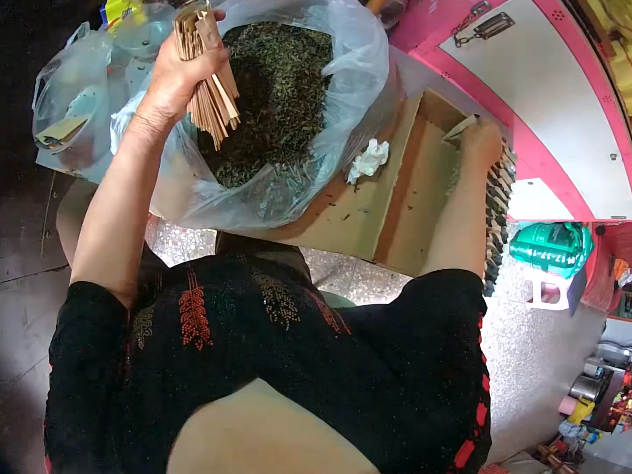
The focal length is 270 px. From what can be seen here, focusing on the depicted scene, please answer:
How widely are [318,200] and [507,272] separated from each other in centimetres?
150.5

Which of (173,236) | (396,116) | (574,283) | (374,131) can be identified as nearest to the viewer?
(374,131)

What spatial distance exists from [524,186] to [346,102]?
0.945 meters

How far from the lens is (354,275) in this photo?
3.469 ft

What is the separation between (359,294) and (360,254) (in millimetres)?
650

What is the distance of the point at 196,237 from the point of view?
0.890m

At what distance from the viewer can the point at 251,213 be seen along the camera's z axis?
1.156 ft

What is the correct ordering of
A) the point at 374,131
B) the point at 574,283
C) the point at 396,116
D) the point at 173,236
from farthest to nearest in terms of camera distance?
the point at 574,283 → the point at 173,236 → the point at 396,116 → the point at 374,131

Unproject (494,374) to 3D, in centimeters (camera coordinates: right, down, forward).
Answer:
(121.0, 98.9, 139.3)

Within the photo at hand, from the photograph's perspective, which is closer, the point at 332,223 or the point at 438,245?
the point at 438,245

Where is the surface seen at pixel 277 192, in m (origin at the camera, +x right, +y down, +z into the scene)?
(-0.054, -0.061, 0.364)

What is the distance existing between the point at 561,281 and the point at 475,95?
4.898 feet

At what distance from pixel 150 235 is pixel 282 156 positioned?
722 mm

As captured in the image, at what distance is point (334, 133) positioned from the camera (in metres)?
0.361

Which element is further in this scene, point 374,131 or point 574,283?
point 574,283

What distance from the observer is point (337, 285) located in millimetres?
1038

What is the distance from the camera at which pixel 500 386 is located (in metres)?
1.425

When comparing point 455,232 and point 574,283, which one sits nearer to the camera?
point 455,232

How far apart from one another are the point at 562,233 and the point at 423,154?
1348 mm

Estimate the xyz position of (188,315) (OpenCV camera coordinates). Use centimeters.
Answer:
(-11.1, 6.7, 20.6)

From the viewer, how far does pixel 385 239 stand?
0.465m

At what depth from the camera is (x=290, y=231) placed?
0.435 meters

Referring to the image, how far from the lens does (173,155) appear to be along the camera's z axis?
12.51 inches
